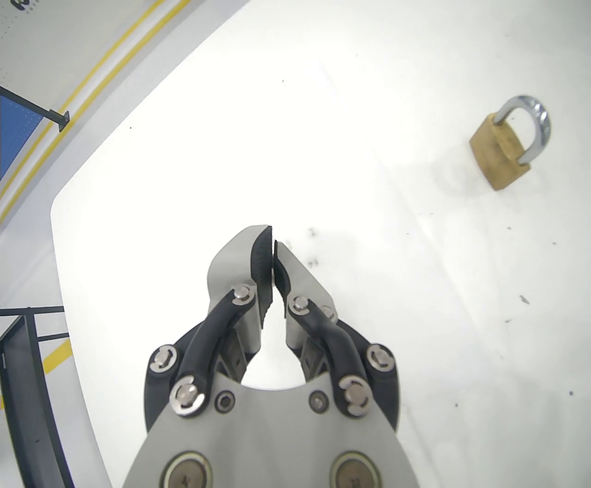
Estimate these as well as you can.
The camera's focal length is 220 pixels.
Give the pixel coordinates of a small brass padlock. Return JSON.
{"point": [503, 148]}
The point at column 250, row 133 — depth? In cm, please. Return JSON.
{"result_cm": 23.8}
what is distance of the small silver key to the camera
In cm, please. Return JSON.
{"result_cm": null}
